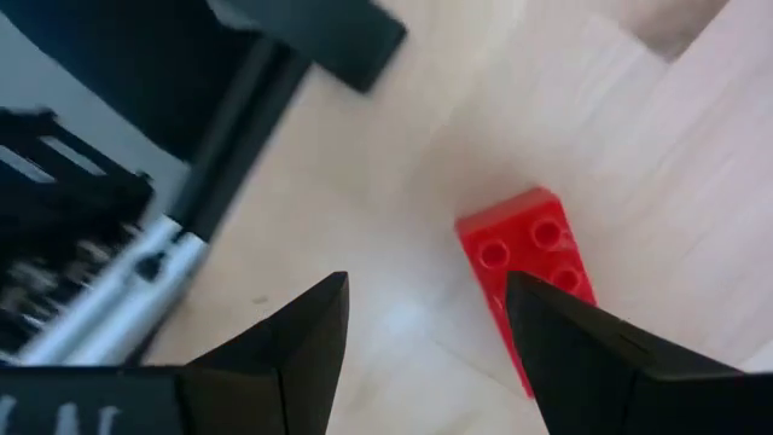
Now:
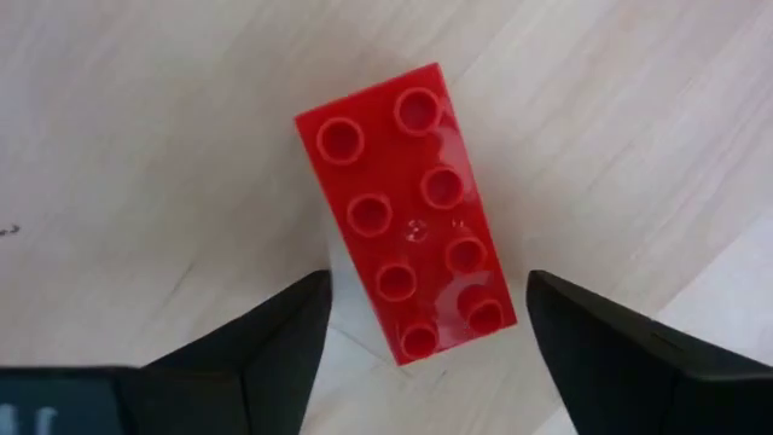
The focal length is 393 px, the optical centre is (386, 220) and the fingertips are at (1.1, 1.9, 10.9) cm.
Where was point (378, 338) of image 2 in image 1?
[512, 376]
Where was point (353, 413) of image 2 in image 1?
[489, 426]
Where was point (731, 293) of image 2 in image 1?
out of view
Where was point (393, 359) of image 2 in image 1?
[524, 392]
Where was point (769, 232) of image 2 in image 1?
out of view
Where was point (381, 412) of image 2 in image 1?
[509, 427]
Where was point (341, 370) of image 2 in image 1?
[481, 396]
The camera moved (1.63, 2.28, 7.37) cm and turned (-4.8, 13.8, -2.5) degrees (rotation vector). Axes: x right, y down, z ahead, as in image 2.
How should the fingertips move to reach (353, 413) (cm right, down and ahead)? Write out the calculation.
Same point in image 1: (489, 426)
Lens distortion: small
Without the rotation = (489, 426) rotated by (4.8, -13.8, 2.5) degrees = (382, 382)
Shift in y = 382 - 413 = -31 px
Pixels from centre = 382 - 220 = 162 px
Depth = (focal length * move down - pixels from centre * move ahead) / shift = (393 * 2.28 - 162 * 7.37) / (-31) = (896.04 - 1193.94) / (-31) = -297.9 / (-31) = 9.6 cm
Right of the camera = (x - centre x) * depth / focal length = (353 - 386) * 9.6 / 393 = -0.8 cm
Down from the camera = (y - centre y) * depth / focal length = (413 - 220) * 9.6 / 393 = 4.7 cm
From the fingertips = (right, down, depth) - fingertips = (-0.8, 4.7, 9.6) - (1.1, 1.9, 10.9) = (-1.9, 2.8, -1.3) cm
Between the fingers? no
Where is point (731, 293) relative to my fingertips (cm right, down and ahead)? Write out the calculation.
Same point in image 1: out of view, so can't triangulate
Depth: about 10.3 cm
Right of the camera: about 9.2 cm
Down from the camera: about 1.9 cm
From the fingertips = (right, down, depth) - fingertips = (9.2, 1.9, 10.3) - (1.1, 1.9, 10.9) = (8.1, 0.0, -0.6) cm
Between the fingers? no
